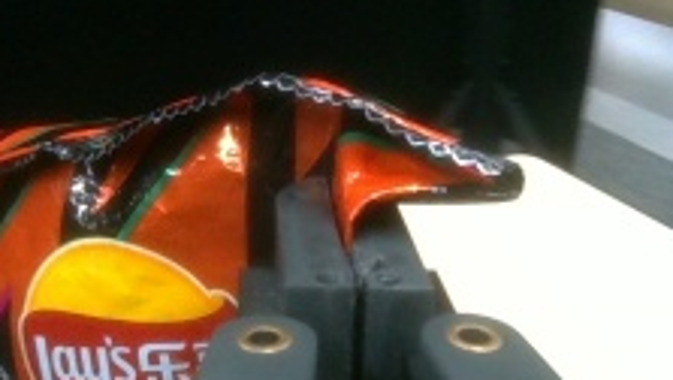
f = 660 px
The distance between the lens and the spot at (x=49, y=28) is 99.3 centimetres.
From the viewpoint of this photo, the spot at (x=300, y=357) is 6.6 centimetres away.
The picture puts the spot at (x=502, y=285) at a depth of 55.5 centimetres.
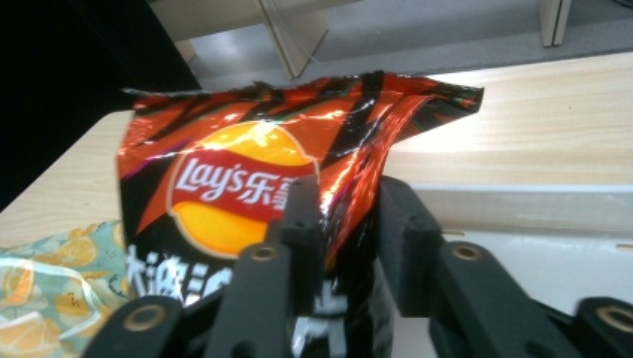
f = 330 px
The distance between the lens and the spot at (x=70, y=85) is 111.7 centimetres.
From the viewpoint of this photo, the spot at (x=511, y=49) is 131.7 centimetres away.
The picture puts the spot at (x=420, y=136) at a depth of 30.5 centimetres.
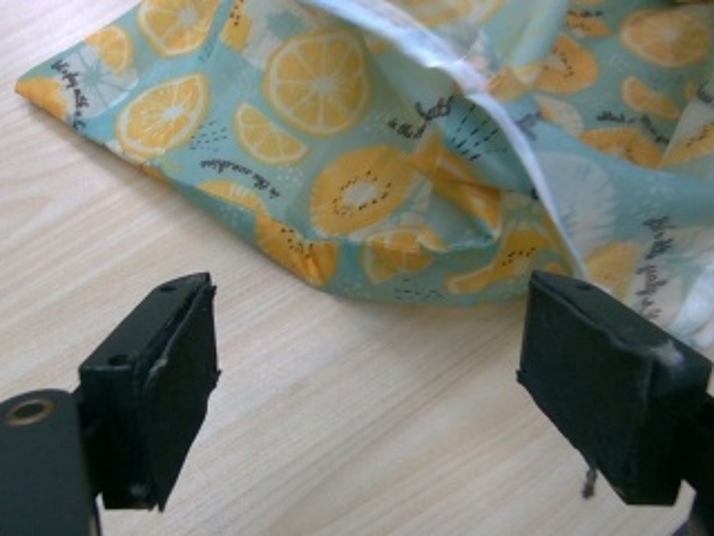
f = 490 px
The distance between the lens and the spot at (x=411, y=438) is 16.4 centimetres.
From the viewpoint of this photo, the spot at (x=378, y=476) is 15.9 centimetres away.
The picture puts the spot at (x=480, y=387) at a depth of 17.3 centimetres.
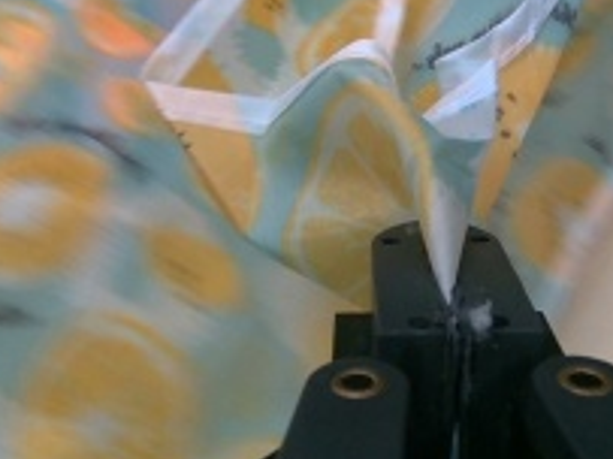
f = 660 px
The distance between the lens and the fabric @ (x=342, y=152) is 16.0 centimetres.
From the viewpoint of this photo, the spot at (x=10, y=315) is 19.3 centimetres away.
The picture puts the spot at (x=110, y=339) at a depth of 18.9 centimetres.
